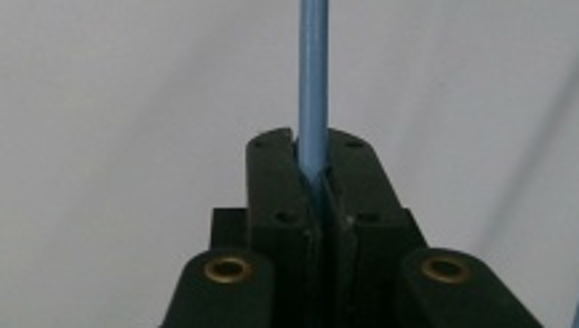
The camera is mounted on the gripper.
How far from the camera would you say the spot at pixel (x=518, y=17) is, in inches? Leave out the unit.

10.7

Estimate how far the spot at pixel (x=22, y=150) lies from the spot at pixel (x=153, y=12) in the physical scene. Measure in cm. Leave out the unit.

10.6

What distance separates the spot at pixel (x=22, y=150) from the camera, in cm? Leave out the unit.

30.6

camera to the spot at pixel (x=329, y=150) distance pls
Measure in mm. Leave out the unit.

100

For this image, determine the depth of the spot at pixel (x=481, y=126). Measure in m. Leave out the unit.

0.258

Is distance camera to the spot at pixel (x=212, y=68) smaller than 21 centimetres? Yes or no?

No.

